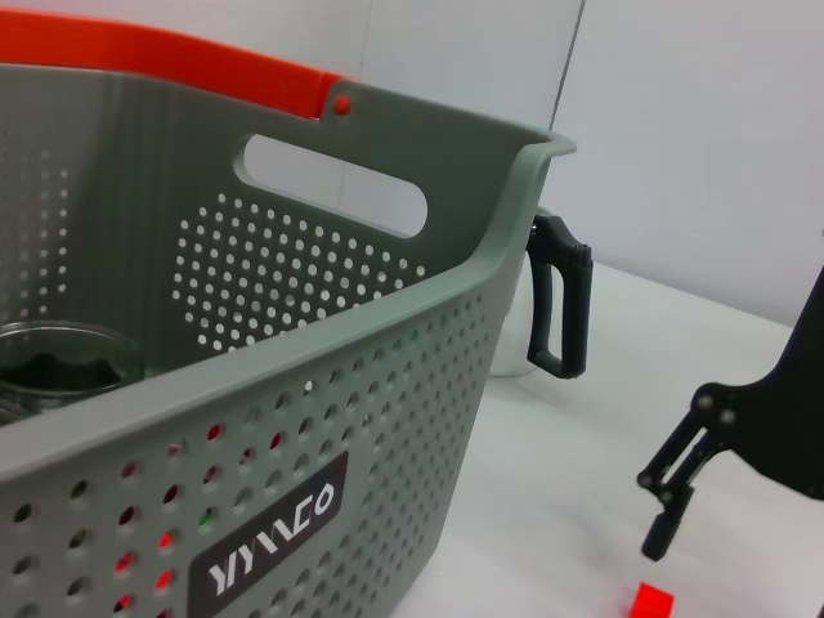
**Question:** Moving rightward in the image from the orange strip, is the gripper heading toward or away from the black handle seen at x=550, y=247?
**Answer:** Toward.

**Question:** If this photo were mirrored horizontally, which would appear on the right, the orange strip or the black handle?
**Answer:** The orange strip.

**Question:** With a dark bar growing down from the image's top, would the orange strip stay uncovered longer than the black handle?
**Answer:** No.

